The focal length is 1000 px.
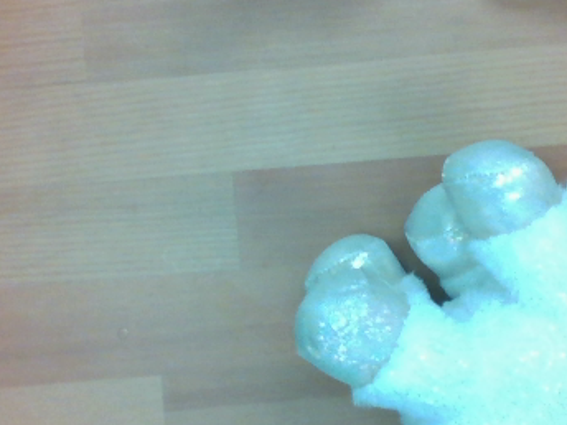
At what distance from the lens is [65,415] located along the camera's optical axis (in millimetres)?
413

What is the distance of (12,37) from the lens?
1.365ft

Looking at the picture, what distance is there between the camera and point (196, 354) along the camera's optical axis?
41.0cm

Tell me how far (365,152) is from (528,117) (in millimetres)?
68

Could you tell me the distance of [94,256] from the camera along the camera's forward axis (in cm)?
41.2

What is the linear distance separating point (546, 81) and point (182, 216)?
15.8 centimetres

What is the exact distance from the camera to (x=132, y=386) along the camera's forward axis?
1.350 feet

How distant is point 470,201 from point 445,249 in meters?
0.029

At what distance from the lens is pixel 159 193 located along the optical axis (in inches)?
16.18

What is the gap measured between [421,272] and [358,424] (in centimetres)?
6.7

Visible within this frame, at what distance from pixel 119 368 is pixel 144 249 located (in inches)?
1.95

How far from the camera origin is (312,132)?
16.08 inches

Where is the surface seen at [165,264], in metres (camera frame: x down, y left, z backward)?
(0.021, 0.048, -0.411)

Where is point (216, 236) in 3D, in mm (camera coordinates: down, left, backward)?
(10, 27, -410)

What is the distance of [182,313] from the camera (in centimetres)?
41.0

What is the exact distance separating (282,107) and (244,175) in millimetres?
32

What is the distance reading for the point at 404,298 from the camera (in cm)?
34.0

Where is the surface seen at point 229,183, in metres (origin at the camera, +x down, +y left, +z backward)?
(-0.012, 0.022, -0.409)
